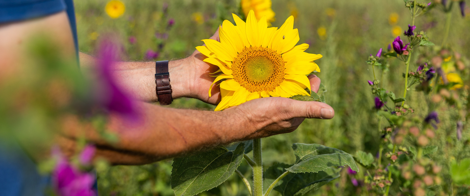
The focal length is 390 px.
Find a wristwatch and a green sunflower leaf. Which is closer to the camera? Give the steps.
Wristwatch: pixel (163, 82), depth ≈ 66.3 cm
Green sunflower leaf: pixel (319, 158), depth ≈ 51.9 cm
Compare the depths: 51.9 < 66.3
Closer: green sunflower leaf
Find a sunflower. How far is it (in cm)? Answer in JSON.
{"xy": [259, 60], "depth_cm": 57.6}
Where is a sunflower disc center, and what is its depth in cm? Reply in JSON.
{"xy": [258, 69], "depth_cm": 57.2}
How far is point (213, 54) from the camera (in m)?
0.563
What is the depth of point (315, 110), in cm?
49.5
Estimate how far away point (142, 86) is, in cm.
67.5
